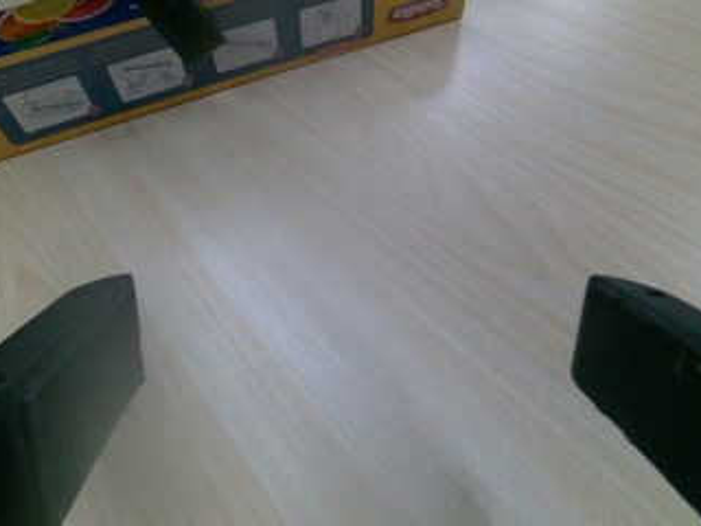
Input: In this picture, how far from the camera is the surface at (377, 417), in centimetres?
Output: I'd say 16.1 cm.
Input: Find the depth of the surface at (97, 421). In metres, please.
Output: I'd estimate 0.073 m.
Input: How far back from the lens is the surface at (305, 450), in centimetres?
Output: 15.5 cm from the camera.
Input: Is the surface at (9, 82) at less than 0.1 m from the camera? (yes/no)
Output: No
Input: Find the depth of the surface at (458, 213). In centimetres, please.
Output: Close to 21.2 cm.
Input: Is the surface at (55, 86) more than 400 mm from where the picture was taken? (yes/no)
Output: No
